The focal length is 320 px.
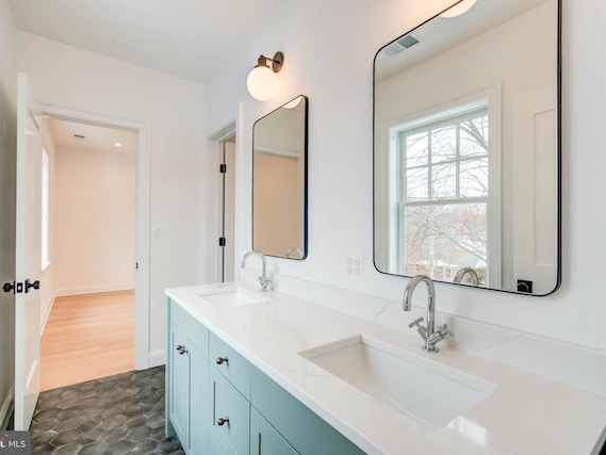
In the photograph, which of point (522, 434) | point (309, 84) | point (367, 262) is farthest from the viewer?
point (309, 84)

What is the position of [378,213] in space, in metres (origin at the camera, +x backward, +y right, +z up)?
(-1.26, 0.30, 0.05)

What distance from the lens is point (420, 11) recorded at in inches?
45.1

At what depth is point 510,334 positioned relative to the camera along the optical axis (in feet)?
2.87

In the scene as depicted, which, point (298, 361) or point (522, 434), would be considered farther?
point (298, 361)

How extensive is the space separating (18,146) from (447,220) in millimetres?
2030

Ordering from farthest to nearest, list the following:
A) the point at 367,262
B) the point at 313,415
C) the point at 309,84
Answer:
the point at 309,84
the point at 367,262
the point at 313,415

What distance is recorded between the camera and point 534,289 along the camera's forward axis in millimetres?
845

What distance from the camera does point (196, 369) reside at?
4.59ft

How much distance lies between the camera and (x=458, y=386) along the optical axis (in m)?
0.84

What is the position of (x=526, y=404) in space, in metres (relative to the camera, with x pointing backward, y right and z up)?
(-0.70, 0.49, -0.39)

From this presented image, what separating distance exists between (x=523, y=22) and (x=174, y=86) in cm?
275

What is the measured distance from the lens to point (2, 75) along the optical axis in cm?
177

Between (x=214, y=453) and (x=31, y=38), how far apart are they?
9.63 feet

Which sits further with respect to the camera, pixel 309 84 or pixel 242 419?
pixel 309 84

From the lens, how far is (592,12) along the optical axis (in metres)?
0.78

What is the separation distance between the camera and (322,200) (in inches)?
61.6

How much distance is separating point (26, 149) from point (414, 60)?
1924mm

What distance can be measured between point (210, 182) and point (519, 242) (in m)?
2.56

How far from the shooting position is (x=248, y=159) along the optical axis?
2227 millimetres

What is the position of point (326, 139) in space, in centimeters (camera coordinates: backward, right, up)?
(-155, 11, 43)

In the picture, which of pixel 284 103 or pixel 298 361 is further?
pixel 284 103

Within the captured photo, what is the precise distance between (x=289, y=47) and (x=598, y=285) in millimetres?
1788
